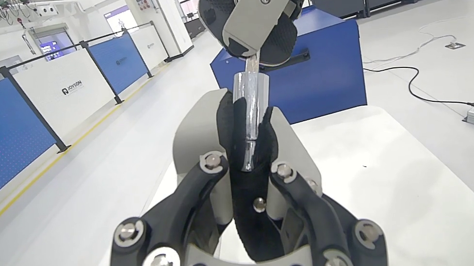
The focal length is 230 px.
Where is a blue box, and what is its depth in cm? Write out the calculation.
Location: (325, 84)
Edges: (264, 72), (360, 54)
Size in the image = √((360 - 264)² + (72 - 54)²) = 98 px
Real size ≈ 25.9 cm
Depth = focal length × real size / size in the image = 230 × 25.9 / 98 = 60.8 cm
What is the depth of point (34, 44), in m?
4.700
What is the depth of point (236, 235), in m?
0.399
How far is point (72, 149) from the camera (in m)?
2.886
